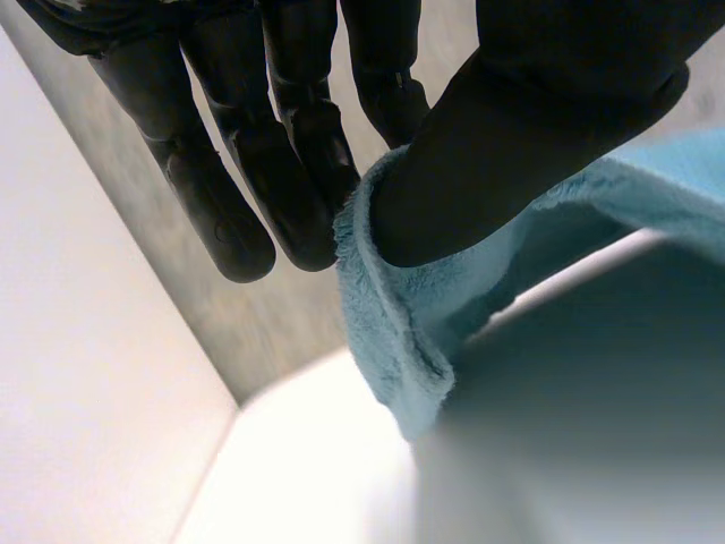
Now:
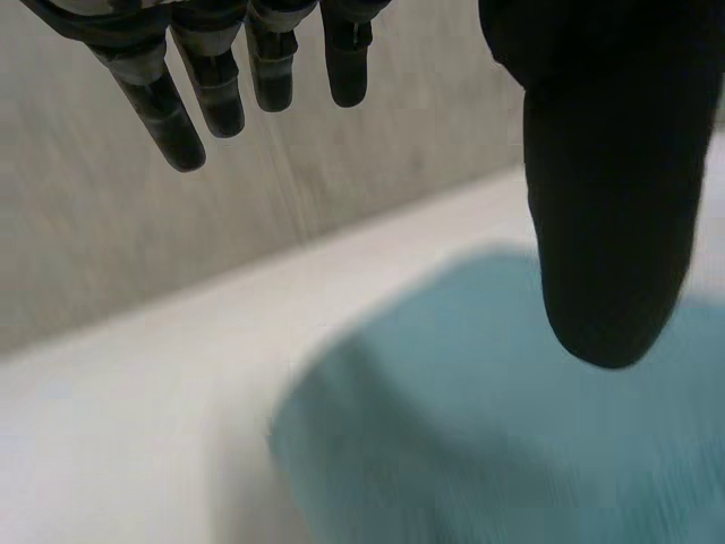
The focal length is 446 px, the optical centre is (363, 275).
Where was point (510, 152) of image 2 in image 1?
out of view
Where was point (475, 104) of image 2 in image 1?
out of view
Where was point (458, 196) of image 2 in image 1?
out of view
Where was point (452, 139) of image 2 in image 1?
out of view
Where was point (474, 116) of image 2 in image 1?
out of view
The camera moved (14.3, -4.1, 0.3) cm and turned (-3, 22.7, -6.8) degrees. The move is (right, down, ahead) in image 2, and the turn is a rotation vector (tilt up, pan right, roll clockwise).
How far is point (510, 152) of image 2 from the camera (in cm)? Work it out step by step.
Match in image 1: out of view, so can't triangulate
Depth ≈ 79.3 cm
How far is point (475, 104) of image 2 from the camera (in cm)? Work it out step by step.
Match in image 1: out of view, so can't triangulate
Depth ≈ 74.1 cm
